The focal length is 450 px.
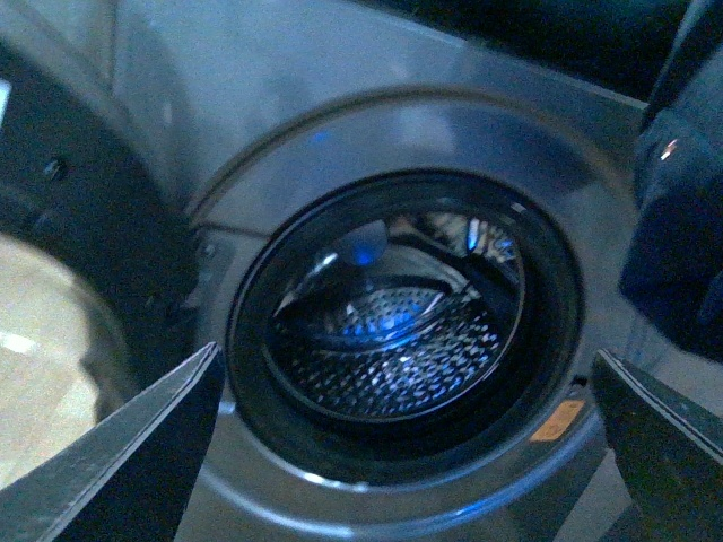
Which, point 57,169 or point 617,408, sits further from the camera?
point 57,169

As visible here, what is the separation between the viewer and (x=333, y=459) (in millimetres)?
522

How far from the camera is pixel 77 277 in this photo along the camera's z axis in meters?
0.238

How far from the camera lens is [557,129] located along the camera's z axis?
353 mm

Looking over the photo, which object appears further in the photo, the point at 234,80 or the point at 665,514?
the point at 234,80

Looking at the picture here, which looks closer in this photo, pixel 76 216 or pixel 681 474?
pixel 681 474

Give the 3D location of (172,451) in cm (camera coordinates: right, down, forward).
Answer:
(-3.3, 3.0, 7.8)

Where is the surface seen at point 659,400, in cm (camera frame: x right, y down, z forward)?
(5.4, 2.2, 8.1)

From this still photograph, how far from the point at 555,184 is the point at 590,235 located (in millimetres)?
73

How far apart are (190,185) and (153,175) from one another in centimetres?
7.6

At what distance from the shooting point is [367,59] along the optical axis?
12.21 inches

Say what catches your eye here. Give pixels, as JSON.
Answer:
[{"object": "clothes", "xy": [679, 226]}]

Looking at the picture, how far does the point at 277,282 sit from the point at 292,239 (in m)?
0.044

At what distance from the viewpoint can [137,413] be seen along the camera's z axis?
0.074 meters

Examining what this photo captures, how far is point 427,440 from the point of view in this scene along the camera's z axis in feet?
1.886

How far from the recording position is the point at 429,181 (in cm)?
36.8

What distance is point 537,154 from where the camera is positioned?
0.364 metres

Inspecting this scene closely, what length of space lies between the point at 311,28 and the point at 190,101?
94 mm
